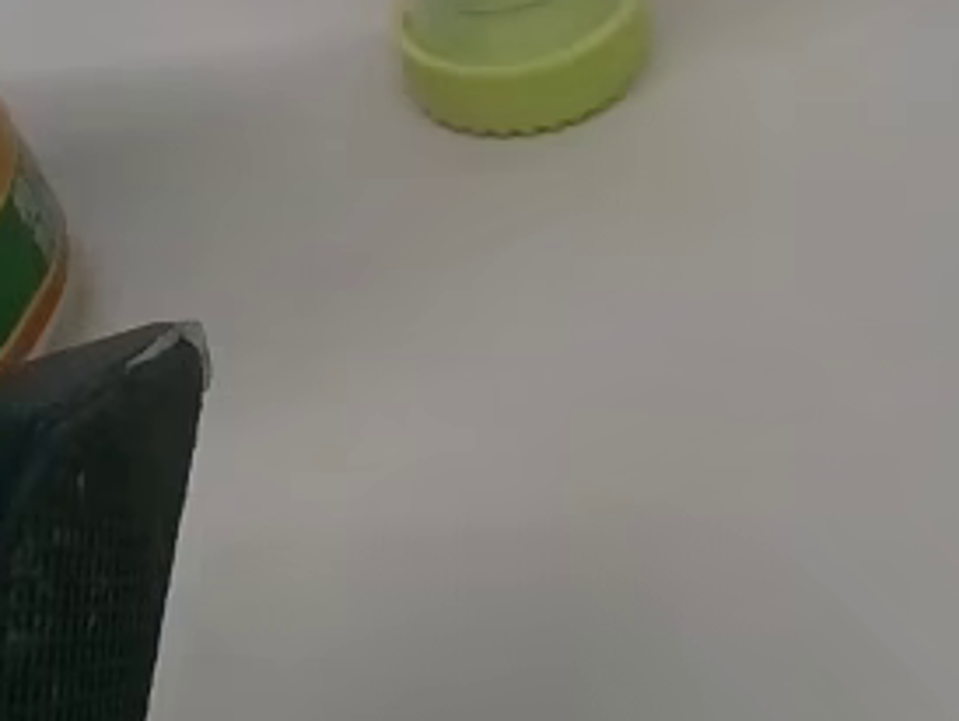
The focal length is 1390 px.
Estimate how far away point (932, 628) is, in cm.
12.4
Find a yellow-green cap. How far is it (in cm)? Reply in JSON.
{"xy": [530, 71], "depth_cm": 19.0}
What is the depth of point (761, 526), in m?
0.137
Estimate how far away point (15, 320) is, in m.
0.156
